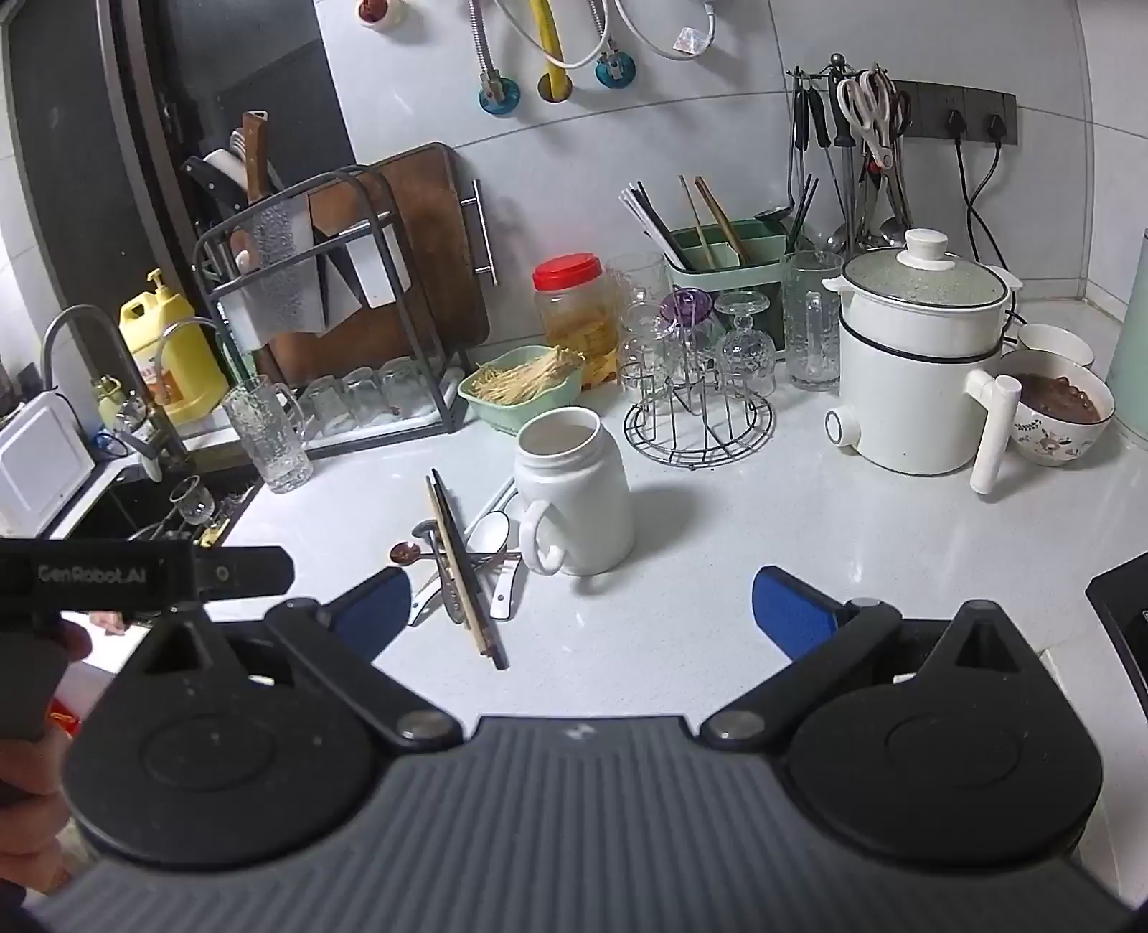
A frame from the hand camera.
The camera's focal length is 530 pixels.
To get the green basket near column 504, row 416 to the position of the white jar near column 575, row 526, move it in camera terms 86 mm to the right, 96 mm down and 202 mm back.
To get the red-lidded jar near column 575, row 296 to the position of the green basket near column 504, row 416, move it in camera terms 83 mm to the left, 156 mm down and 49 mm back.
